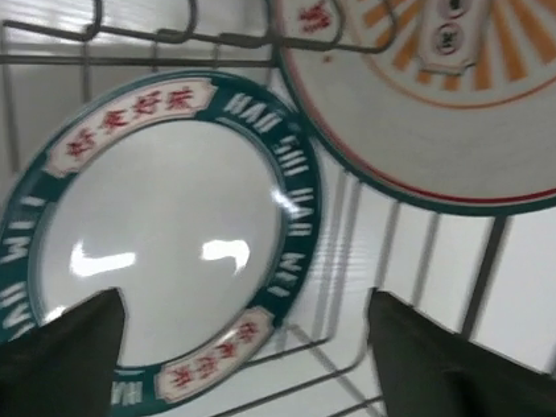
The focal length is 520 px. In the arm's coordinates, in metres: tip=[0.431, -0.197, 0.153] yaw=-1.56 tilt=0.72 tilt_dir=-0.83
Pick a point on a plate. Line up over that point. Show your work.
Plate: pixel (174, 194)
Where the gripper would land: (98, 177)
Gap right in the image ≈ 0.039 m
Gap up in the image ≈ -0.017 m
Image right, in the arm's axes = (cos(yaw), sin(yaw)) = (cos(-1.56), sin(-1.56)) = (0.011, -1.000)
Image up, in the arm's axes = (-sin(yaw), cos(yaw)) = (1.000, 0.011)
Move = gap right × image right + gap up × image up = 0.039 × (0.011, -1.000) + (-0.017) × (1.000, 0.011) = (-0.017, -0.039) m
Target = tip + move = (0.431, -0.197) + (-0.017, -0.039) = (0.414, -0.236) m
Distance to move = √((-0.017)² + (-0.039)²) = 0.043 m
Lined up before the move (within 0.02 m)? 0.043 ≥ 0.02, so no
